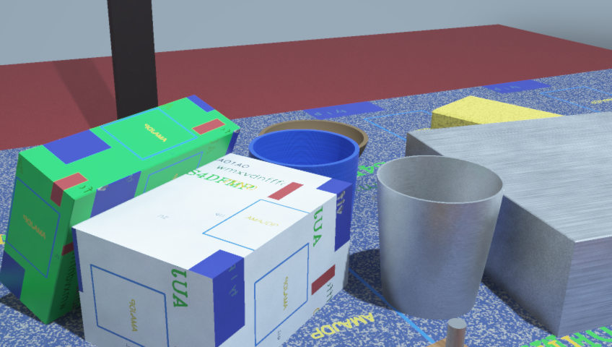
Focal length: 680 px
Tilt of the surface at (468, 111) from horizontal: 0°
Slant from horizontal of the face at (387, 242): 84°
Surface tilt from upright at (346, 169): 2°
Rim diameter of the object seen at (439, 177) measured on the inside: 6.1 centimeters
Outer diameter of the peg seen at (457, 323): 0.6 centimeters
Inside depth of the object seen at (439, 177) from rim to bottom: 6.4 centimeters
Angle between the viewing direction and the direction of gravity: 68°
